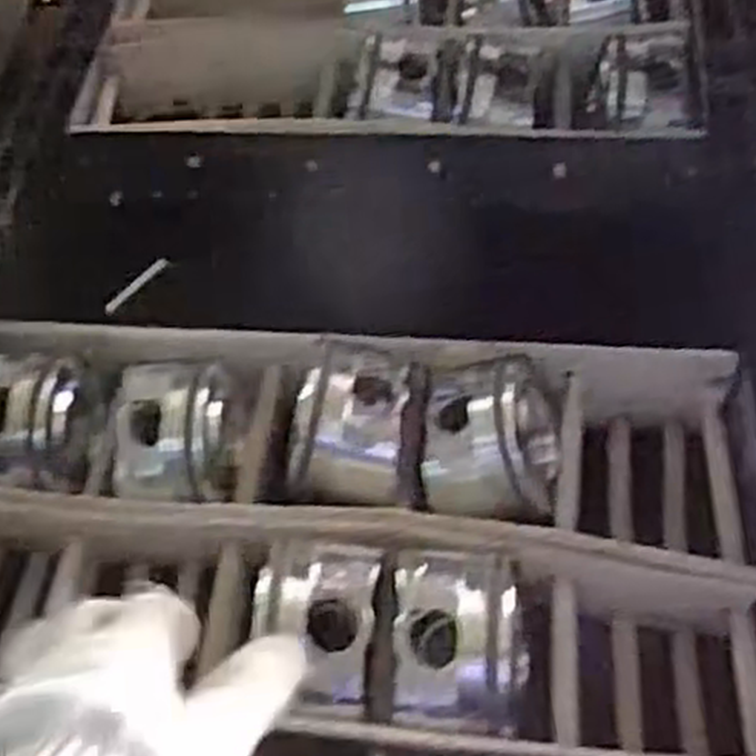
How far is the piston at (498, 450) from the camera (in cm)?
54.6
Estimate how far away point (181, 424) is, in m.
0.527
